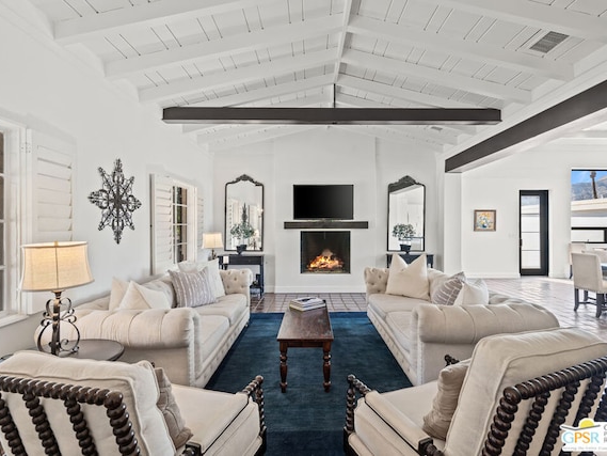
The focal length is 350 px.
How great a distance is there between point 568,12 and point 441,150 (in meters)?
4.25

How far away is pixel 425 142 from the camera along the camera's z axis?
6.72 metres

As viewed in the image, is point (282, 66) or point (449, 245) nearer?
point (282, 66)

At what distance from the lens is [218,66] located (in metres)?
3.88

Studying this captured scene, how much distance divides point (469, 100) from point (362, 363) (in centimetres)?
371

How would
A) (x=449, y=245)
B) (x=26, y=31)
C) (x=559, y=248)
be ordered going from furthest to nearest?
(x=559, y=248) > (x=449, y=245) > (x=26, y=31)

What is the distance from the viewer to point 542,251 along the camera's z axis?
8.26 metres

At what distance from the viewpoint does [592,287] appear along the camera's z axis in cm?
476

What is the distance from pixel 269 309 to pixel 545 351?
4.71m

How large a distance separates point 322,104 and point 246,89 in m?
1.76

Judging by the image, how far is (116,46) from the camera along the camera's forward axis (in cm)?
310

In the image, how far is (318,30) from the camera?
130 inches

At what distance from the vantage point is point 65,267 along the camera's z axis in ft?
6.57

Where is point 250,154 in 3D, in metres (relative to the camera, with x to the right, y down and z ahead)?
(-1.08, -1.51, 7.14)

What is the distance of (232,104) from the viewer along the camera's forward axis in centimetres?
487

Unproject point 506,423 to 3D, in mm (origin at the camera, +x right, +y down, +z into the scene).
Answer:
(592, 570, 987)

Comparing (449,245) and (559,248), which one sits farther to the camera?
(559,248)

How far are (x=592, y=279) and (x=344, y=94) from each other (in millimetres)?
4587

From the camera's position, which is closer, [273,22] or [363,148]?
[273,22]

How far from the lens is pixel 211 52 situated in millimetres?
3286

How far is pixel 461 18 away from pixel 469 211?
20.2 feet

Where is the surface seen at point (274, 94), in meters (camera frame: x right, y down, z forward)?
(-0.39, -1.85, 4.82)

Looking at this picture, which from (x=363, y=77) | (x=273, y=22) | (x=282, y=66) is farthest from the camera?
(x=363, y=77)
